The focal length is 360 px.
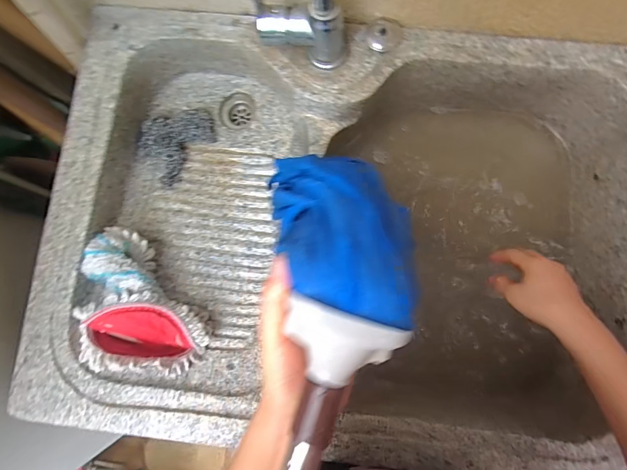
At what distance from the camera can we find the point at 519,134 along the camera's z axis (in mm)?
582

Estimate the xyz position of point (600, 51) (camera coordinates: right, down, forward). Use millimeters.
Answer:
(360, -230, 443)

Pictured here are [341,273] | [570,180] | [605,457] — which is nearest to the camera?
[341,273]

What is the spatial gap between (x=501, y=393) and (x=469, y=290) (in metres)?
0.153

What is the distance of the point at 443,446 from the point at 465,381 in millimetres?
154

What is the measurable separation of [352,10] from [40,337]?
21.93 inches

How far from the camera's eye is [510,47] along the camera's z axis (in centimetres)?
45.3

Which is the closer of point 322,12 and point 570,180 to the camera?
point 322,12

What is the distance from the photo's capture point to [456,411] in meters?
0.519

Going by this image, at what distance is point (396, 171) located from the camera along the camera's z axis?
58.3 centimetres

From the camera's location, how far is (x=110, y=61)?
488mm

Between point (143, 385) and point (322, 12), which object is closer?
point (322, 12)

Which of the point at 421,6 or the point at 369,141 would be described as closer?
the point at 421,6

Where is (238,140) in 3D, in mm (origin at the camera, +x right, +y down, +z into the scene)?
(-117, -148, 565)

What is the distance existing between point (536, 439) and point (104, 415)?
501 mm

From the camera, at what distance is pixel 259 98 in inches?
22.38

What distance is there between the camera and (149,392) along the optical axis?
17.17 inches

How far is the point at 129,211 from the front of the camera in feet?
1.746

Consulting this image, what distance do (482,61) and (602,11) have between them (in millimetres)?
129

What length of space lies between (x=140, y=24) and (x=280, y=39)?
213 mm

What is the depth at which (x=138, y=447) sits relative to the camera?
1206 millimetres

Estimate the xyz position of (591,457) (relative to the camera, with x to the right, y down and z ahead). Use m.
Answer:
(0.306, 0.245, 0.390)

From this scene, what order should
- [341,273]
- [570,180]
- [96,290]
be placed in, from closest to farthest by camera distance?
1. [341,273]
2. [96,290]
3. [570,180]
